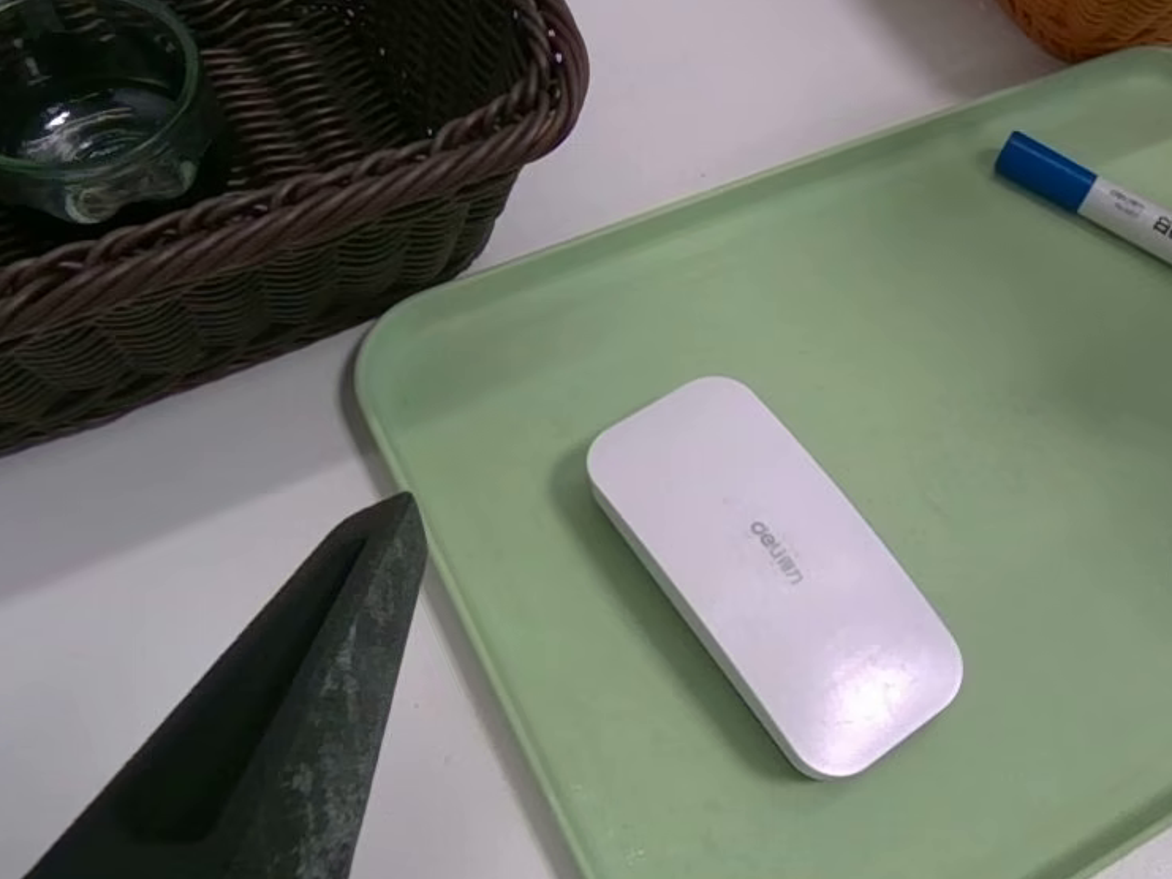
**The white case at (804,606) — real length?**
I'd guess 128 mm.

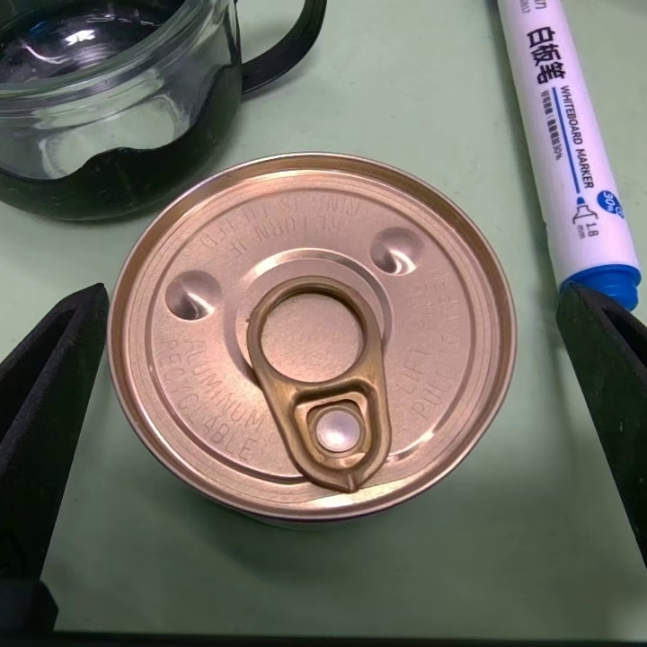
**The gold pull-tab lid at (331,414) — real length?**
I'd guess 35 mm.

